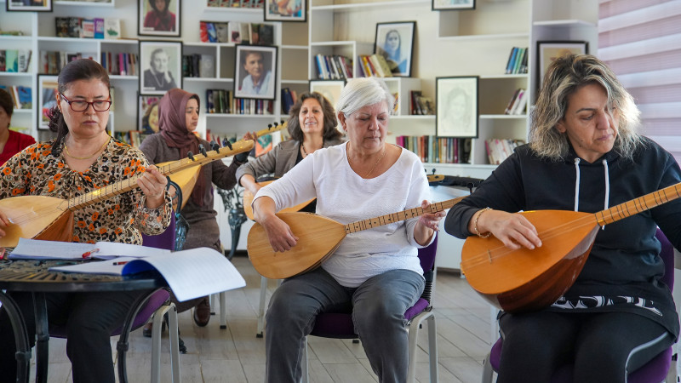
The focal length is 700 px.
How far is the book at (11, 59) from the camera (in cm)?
582.0
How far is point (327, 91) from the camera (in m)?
5.562
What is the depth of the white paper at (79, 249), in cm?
166.1
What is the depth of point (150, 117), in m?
5.898
